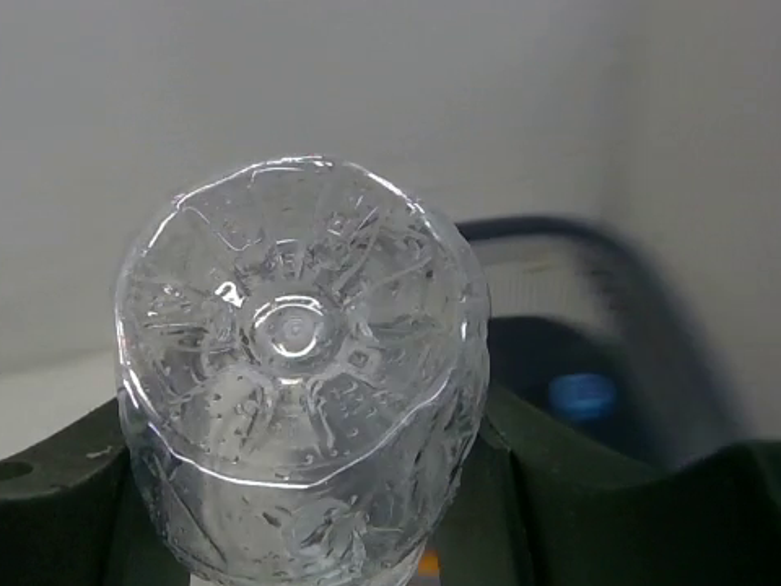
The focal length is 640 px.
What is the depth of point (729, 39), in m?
0.476
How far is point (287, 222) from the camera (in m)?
0.105
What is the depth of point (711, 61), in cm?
50.2
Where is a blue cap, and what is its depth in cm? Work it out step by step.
Location: (586, 396)
Opposite edges: (582, 373), (582, 424)
Span in pixels = 424 − 373 = 51 px
Actual span ≈ 3.9 cm
Depth = focal length × actual span ÷ span in pixels = 640 × 3.9 ÷ 51 = 48.9 cm
